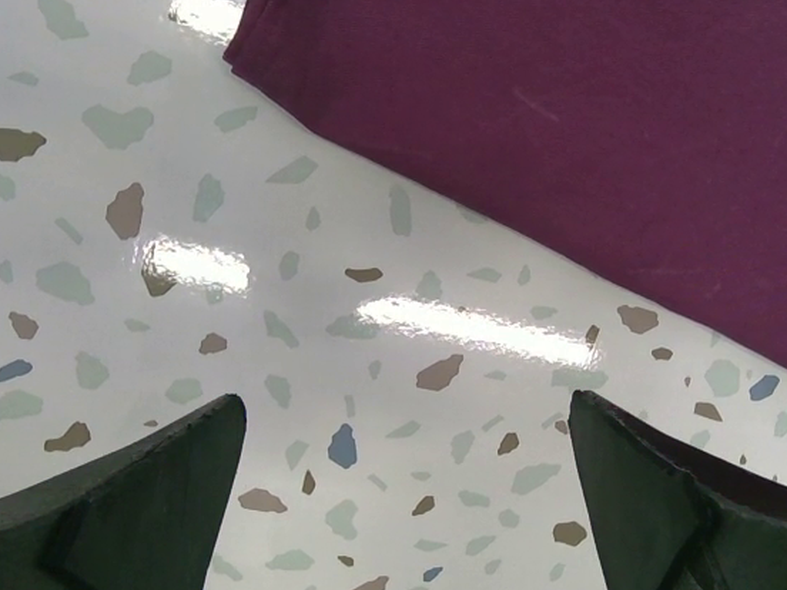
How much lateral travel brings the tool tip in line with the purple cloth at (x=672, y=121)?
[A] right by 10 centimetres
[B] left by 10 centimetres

A

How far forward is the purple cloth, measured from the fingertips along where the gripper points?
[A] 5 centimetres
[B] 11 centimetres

B

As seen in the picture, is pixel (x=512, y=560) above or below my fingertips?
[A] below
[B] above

A

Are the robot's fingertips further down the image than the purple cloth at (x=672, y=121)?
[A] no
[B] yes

B

